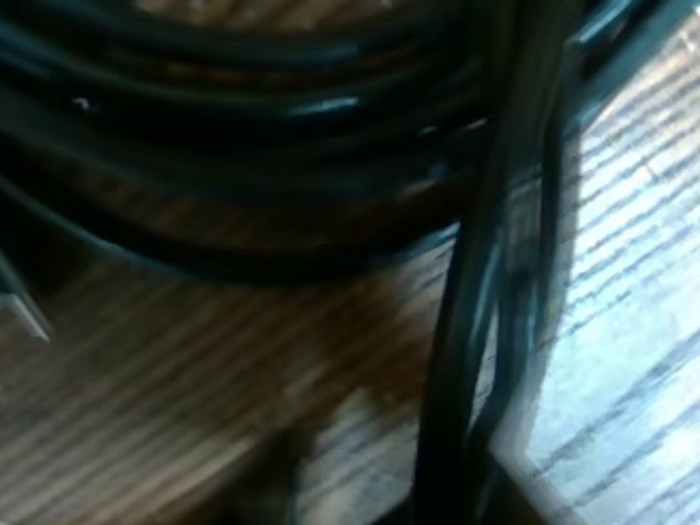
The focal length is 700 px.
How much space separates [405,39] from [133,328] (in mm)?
53

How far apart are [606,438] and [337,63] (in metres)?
0.072

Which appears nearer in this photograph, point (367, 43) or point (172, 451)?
point (367, 43)

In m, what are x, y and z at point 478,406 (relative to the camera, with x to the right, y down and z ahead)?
(0.019, 0.021, 0.102)

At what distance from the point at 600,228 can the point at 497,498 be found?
4.0 centimetres

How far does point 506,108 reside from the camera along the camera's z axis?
82 millimetres

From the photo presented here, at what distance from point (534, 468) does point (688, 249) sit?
4.2 centimetres

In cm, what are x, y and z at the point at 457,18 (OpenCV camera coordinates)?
(1.3, -2.9, 8.0)

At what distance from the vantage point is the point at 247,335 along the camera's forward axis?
98mm

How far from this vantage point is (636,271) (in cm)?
9.7

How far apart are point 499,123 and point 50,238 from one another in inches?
2.30

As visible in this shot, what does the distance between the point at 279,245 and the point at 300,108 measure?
19 millimetres

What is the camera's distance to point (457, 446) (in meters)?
0.100

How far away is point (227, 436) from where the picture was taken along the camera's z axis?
0.105m

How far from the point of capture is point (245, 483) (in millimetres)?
78

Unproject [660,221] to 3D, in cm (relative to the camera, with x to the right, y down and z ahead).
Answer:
(4.3, -0.6, 9.4)

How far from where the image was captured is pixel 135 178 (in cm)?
8.6

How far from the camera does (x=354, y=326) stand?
0.099m

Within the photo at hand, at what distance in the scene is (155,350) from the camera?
0.099m

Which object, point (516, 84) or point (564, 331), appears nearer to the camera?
point (516, 84)
